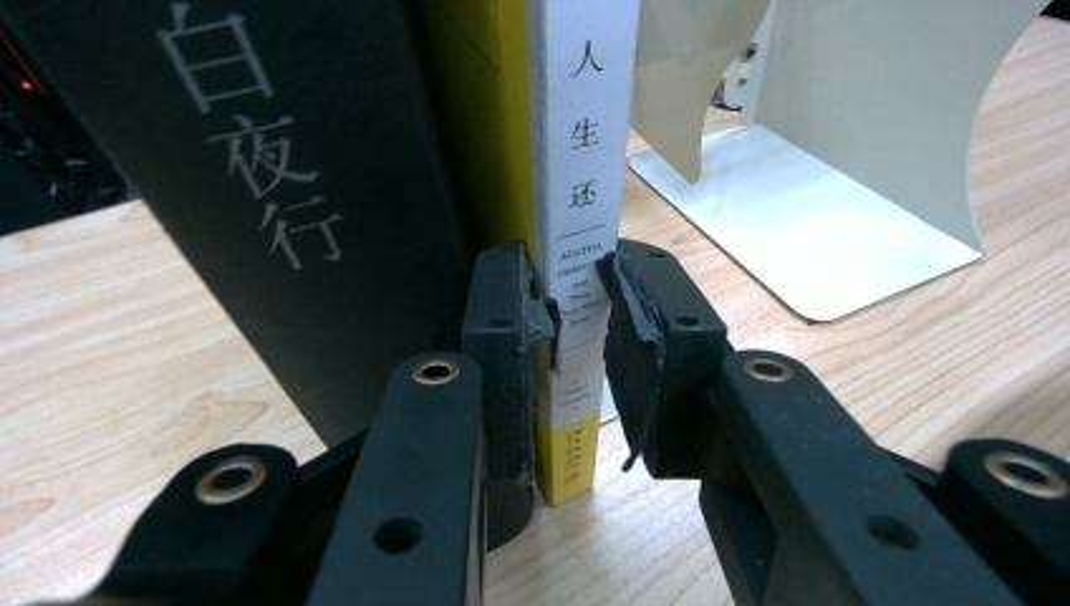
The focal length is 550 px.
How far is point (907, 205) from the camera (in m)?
0.234
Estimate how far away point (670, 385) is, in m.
0.080
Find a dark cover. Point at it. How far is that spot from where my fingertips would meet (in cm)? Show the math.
Where the fingertips would meet: at (585, 334), depth ≈ 11.2 cm
Dark cover: at (246, 102), depth ≈ 6.2 cm
Forward = object depth - fingertip depth = 6.2 - 11.2 = -5.0 cm
Right of the fingertips ≈ -4.4 cm
Down from the fingertips ≈ -3.0 cm
Straight-line distance = √(forward² + right² + down²) = √((-5.0)² + (-4.4)² + (-3.0)²) = 7.3 cm
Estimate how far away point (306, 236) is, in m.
0.076
